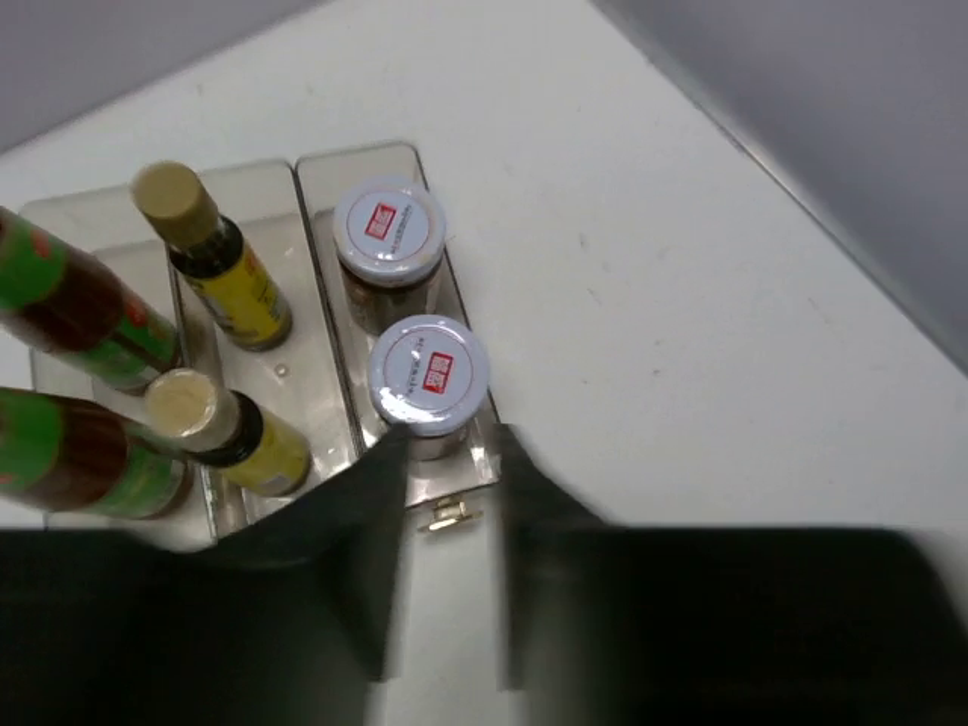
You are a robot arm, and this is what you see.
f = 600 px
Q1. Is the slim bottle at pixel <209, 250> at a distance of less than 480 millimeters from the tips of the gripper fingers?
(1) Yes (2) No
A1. (1) Yes

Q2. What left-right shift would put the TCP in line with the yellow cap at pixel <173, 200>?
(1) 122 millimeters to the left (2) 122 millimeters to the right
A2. (1) 122 millimeters to the left

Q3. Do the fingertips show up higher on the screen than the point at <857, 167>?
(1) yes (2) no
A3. (2) no

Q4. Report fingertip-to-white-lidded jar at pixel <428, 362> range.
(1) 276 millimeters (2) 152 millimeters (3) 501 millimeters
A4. (2) 152 millimeters

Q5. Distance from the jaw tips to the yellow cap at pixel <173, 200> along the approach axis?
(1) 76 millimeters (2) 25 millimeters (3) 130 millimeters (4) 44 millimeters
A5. (3) 130 millimeters

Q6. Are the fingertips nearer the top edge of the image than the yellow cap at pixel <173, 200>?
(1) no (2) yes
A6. (1) no

